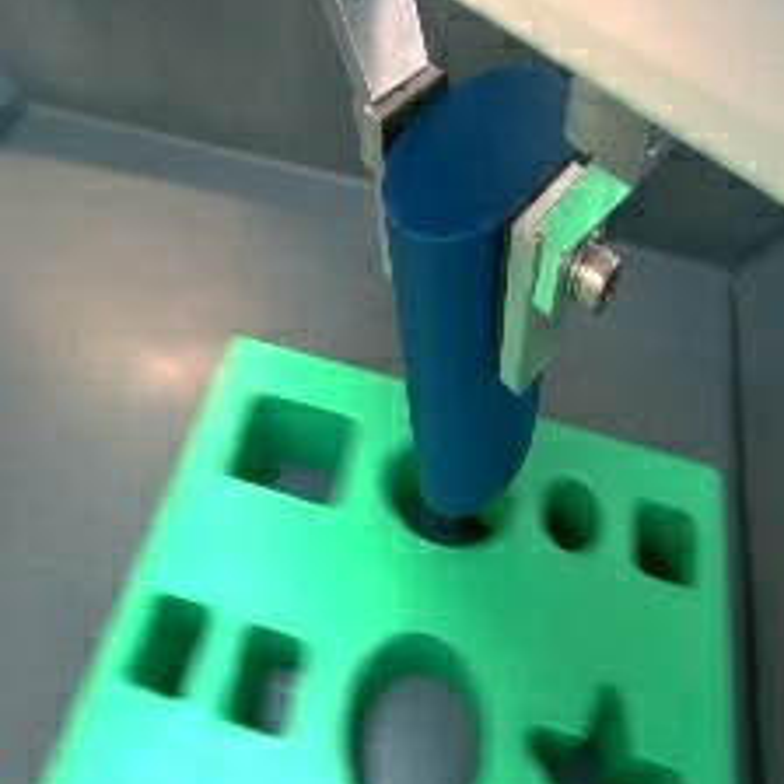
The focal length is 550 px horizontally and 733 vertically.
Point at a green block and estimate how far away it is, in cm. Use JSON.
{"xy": [253, 638], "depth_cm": 21.8}
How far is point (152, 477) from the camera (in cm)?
29.2
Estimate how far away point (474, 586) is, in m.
0.220
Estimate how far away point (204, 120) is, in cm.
39.7
